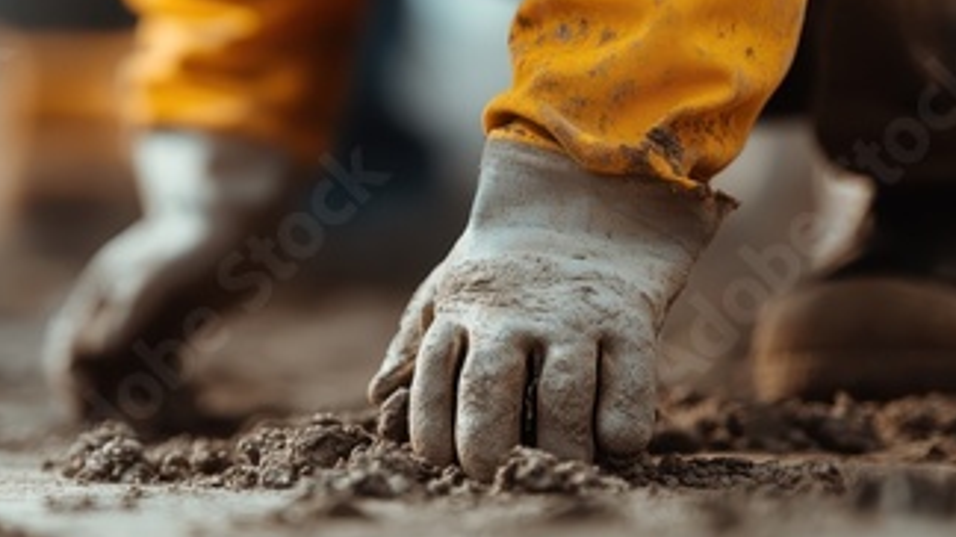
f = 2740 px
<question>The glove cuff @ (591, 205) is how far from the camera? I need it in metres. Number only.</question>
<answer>1.129</answer>
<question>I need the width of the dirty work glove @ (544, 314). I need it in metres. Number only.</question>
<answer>0.103</answer>
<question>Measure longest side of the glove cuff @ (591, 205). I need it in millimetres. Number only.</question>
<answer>100</answer>
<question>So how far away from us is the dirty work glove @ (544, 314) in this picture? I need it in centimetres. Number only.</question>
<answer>109.6</answer>
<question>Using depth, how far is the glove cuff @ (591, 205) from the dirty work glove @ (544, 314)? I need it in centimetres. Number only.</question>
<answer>6.0</answer>
